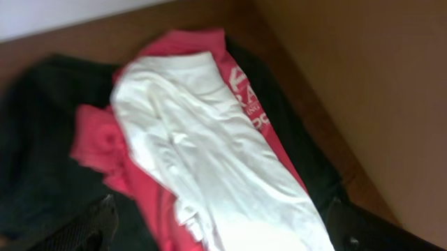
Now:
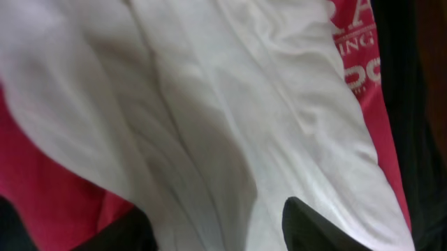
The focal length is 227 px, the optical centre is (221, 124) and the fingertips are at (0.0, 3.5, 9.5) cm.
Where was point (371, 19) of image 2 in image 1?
[256, 99]
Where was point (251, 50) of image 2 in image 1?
[206, 123]
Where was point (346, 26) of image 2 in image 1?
[246, 103]
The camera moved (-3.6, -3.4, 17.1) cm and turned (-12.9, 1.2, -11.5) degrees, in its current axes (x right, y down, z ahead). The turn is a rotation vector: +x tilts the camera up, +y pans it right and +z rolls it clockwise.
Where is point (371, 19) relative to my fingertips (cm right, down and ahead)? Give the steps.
Match in image 1: (256, 99)
Lens distortion: small
With the camera's turn undone = (256, 99) rotated by (12.9, -1.2, 11.5) degrees = (262, 53)
Disparity in x = 262 - 371 = -109 px
Pixels from centre = 262 - 221 = 41 px
Depth = (focal length · move right - pixels from centre · move ahead) / disparity = (227 · (-3.6) - 41 · 17.1) / (-109) = (-817.2 - 701.1) / (-109) = -1518.3 / (-109) = 13.9 cm
Right of the camera = (x - centre x) · depth / focal length = (371 - 221) · 13.9 / 227 = 9.2 cm
Down from the camera = (y - centre y) · depth / focal length = (19 - 124) · 13.9 / 227 = -6.4 cm
From the fingertips = (right, down, depth) - fingertips = (9.2, -6.4, 13.9) - (0.0, 3.5, 9.5) = (9.2, -9.9, 4.4) cm
Between the fingers? no
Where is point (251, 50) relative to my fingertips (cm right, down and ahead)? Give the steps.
Match in image 1: (206, 123)
Lens distortion: small
With the camera's turn undone = (206, 123) rotated by (12.9, -1.2, 11.5) degrees = (206, 68)
Disparity in x = 206 - 251 = -45 px
Pixels from centre = 206 - 221 = -15 px
Depth = (focal length · move right - pixels from centre · move ahead) / disparity = (227 · (-3.6) - (-15) · 17.1) / (-45) = (-817.2 - (-256.5)) / (-45) = -560.7 / (-45) = 12.5 cm
Right of the camera = (x - centre x) · depth / focal length = (251 - 221) · 12.5 / 227 = 1.7 cm
Down from the camera = (y - centre y) · depth / focal length = (50 - 124) · 12.5 / 227 = -4.1 cm
From the fingertips = (right, down, depth) - fingertips = (1.7, -4.1, 12.5) - (0.0, 3.5, 9.5) = (1.7, -7.6, 3.0) cm
Between the fingers? no
